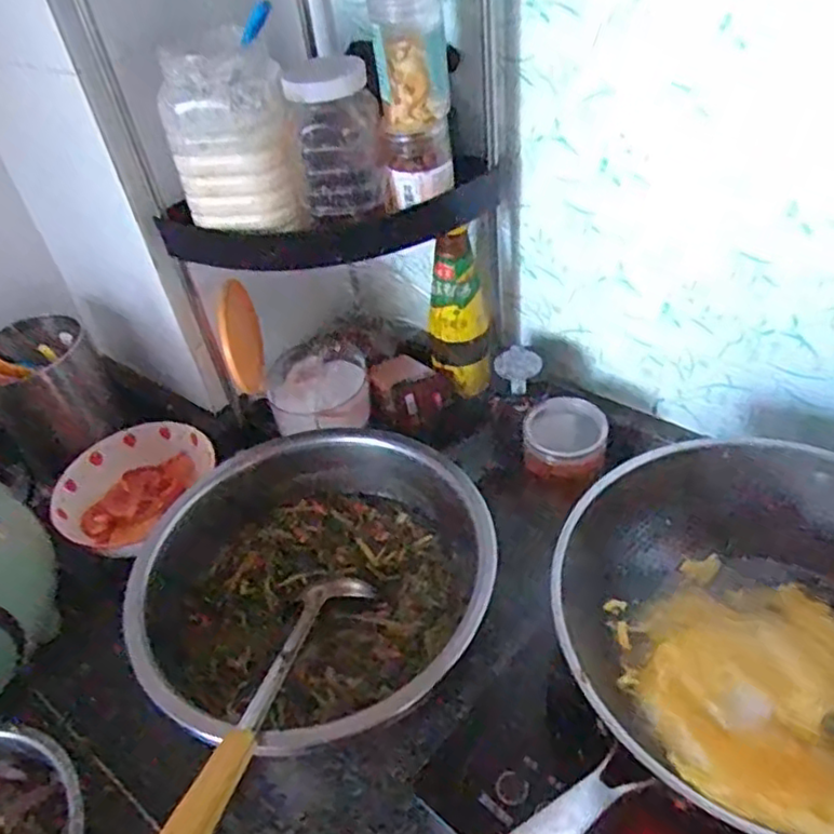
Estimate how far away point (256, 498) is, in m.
0.573
